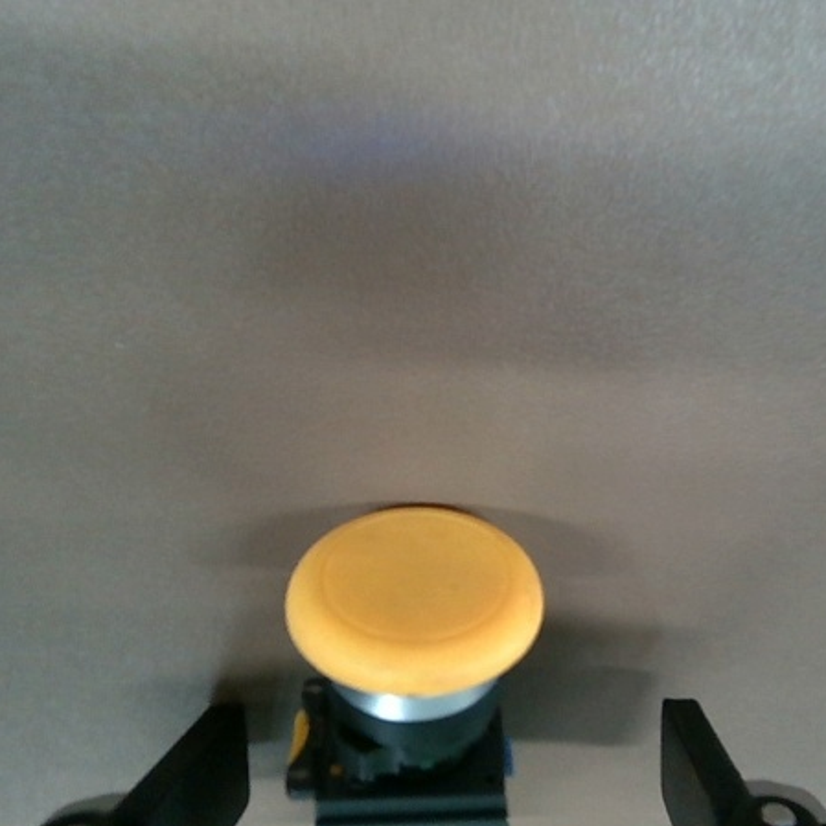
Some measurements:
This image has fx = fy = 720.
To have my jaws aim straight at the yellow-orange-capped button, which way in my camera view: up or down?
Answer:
up
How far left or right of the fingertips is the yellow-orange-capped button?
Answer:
0.3 cm to the left
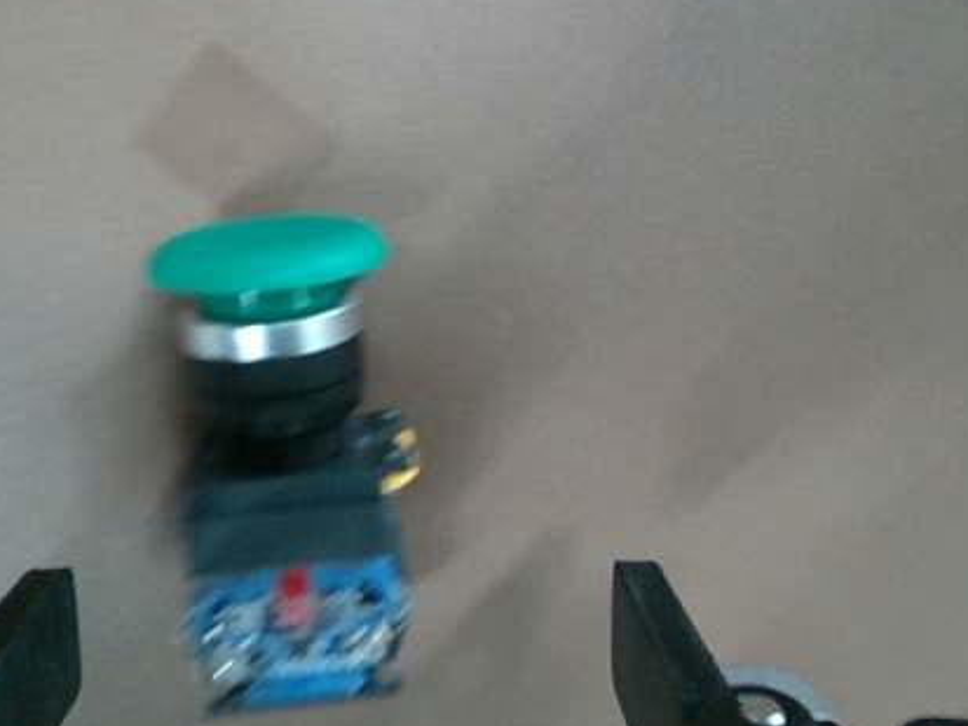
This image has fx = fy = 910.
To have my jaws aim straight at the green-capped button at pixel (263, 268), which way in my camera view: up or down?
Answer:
up
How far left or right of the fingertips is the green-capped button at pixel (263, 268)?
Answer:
1.2 cm to the left
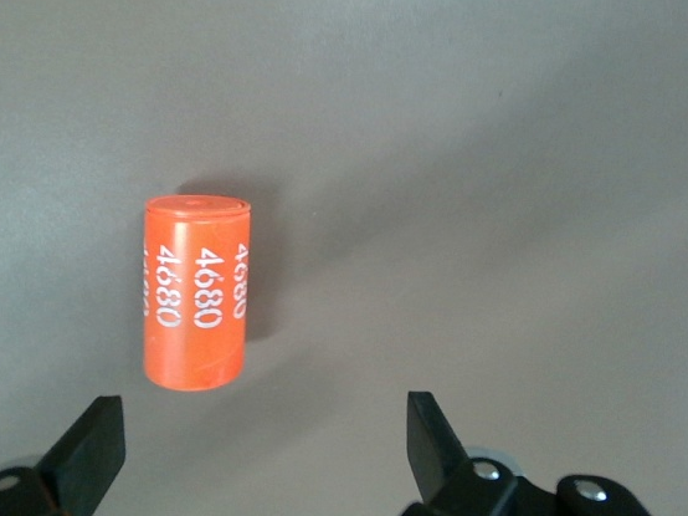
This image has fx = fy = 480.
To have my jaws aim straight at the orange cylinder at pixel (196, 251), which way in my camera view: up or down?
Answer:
up
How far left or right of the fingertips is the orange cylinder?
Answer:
3.1 cm to the left
